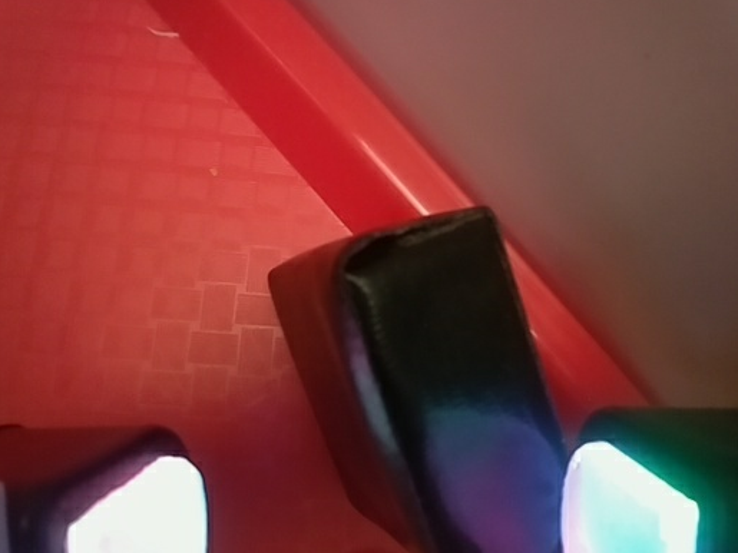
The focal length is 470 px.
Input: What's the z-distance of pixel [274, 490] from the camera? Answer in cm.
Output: 10.4 cm.
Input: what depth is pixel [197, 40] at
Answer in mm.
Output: 118 mm.
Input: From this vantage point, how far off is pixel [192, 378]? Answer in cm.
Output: 10.5 cm.
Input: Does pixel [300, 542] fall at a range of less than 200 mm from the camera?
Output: Yes.
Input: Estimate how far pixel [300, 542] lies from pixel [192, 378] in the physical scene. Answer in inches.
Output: 1.7 in.
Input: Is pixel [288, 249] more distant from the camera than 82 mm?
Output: Yes.
